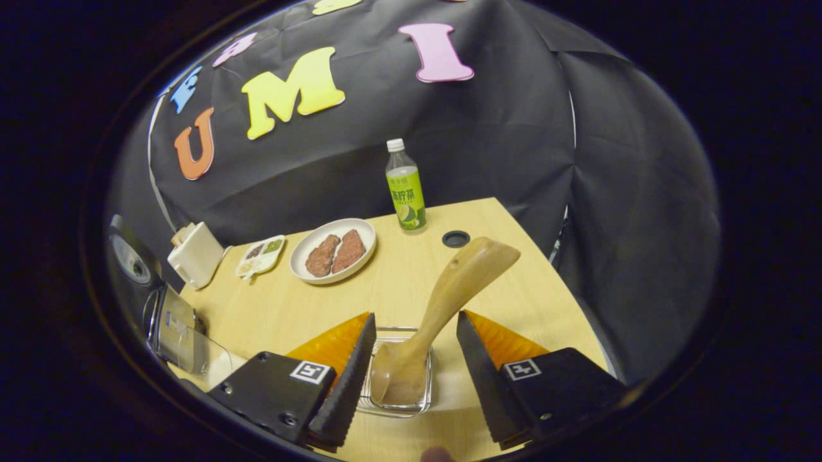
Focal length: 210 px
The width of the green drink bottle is 60 mm.
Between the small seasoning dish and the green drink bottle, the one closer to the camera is the green drink bottle.
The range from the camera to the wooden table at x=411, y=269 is 346 mm.
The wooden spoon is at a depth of 112 mm.
